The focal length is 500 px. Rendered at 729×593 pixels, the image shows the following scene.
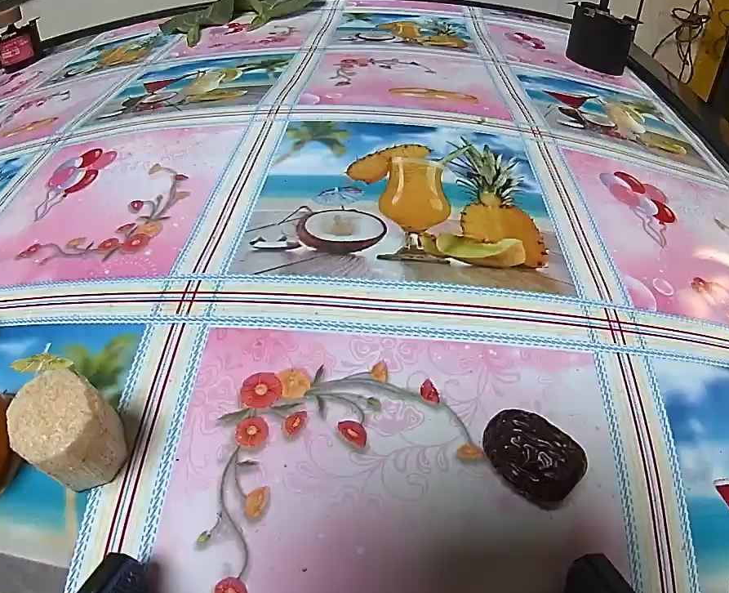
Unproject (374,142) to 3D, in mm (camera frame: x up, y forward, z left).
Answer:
(79, 249, -5)

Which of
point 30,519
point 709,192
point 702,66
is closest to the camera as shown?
point 30,519

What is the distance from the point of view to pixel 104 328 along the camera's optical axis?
0.515ft

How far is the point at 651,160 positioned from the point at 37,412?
325mm

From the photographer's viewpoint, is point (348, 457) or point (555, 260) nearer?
point (348, 457)

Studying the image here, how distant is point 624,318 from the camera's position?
0.17 metres

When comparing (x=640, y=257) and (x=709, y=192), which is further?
(x=709, y=192)

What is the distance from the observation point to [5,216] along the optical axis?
218mm

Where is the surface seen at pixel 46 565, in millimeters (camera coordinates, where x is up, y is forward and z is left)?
(-65, 98, 85)

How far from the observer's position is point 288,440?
12.8 centimetres

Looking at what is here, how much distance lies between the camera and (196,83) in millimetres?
329

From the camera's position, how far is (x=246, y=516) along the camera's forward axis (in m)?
0.11

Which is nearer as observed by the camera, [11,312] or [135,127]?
[11,312]

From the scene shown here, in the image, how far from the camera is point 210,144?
250 millimetres

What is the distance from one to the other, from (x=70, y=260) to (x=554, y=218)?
205mm

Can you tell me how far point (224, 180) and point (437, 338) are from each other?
129 millimetres

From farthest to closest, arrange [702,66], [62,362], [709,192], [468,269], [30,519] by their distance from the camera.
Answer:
1. [702,66]
2. [709,192]
3. [468,269]
4. [62,362]
5. [30,519]

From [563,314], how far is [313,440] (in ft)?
0.31

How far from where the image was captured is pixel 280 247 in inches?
7.32

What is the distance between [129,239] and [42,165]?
13.2 cm

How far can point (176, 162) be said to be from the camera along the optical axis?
0.781ft

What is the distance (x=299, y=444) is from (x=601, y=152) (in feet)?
0.80

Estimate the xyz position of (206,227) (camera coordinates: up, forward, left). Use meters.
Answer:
(0.030, 0.197, 0.063)
